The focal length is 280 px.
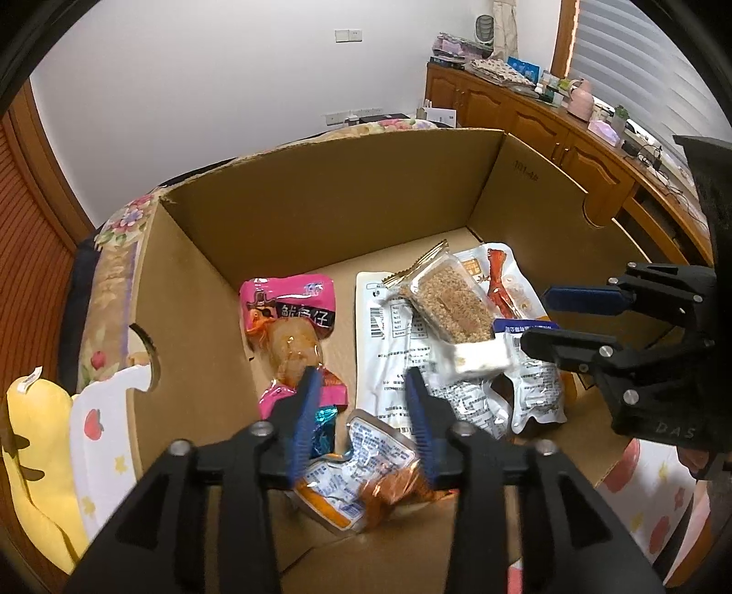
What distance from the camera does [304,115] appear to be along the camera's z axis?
1.48 metres

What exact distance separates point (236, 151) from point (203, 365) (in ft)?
5.95

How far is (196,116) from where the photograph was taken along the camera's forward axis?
45.17 inches

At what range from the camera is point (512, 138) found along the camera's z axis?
197mm

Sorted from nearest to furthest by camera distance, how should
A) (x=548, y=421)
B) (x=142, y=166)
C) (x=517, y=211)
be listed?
(x=548, y=421) → (x=517, y=211) → (x=142, y=166)

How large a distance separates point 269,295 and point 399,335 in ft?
0.33

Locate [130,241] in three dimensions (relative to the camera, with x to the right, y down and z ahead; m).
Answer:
(-0.726, -0.194, 0.640)

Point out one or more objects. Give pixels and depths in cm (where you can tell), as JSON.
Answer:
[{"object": "clear-wrapped grain bar", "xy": [451, 306]}, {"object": "yellow plush toy", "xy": [32, 448]}, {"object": "pink squid packet", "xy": [286, 311], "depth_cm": 20.5}, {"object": "open cardboard box", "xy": [320, 201], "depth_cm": 20.5}, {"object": "small white bar", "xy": [481, 359], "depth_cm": 17.1}]

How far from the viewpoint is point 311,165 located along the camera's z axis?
17.9 cm

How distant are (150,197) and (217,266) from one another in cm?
94.3

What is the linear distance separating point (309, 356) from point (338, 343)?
0.04m

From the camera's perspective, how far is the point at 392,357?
0.20 meters

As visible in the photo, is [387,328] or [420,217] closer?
[387,328]

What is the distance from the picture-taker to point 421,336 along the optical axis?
0.20 m

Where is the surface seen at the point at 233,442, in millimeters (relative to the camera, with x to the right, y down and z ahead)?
(-39, 42, 70)

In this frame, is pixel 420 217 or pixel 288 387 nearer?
pixel 288 387

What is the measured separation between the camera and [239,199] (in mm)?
176

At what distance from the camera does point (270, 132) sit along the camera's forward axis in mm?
1481
